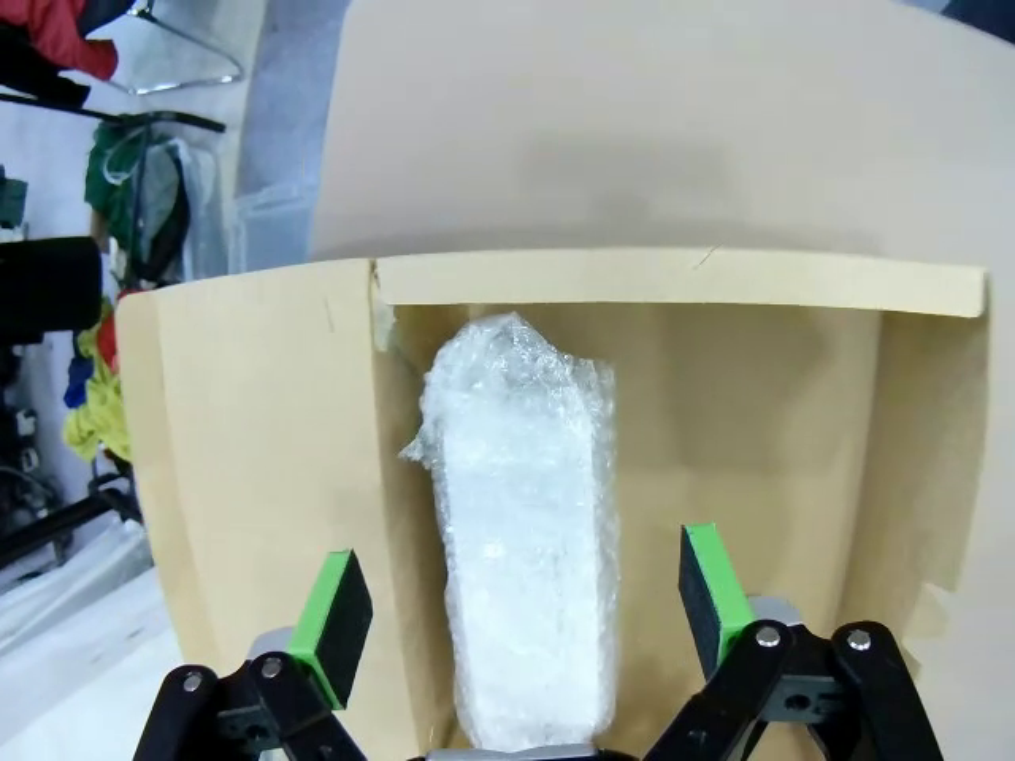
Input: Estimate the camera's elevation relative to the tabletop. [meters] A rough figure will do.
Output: The lens's height over the tabletop is 0.24 metres.
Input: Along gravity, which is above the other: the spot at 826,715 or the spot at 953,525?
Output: The one that's higher is the spot at 826,715.
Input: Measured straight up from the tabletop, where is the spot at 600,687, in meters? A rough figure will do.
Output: Measured up from the tabletop, the spot at 600,687 is at 0.07 metres.
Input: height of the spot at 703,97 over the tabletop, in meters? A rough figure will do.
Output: Relative to the tabletop, the height of the spot at 703,97 is 0.00 metres.
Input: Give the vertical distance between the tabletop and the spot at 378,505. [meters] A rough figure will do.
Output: The spot at 378,505 is 0.09 metres above the tabletop.
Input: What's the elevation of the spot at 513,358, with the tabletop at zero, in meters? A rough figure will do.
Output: Relative to the tabletop, the height of the spot at 513,358 is 0.08 metres.
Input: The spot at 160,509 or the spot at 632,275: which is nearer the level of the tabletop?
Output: Of the spot at 160,509 and the spot at 632,275, the spot at 160,509 is lower.
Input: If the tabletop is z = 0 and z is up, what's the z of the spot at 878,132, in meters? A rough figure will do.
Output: Measured up from the tabletop, the spot at 878,132 is at 0.00 metres.
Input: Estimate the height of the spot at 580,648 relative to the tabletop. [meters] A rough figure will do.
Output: Measured up from the tabletop, the spot at 580,648 is at 0.08 metres.
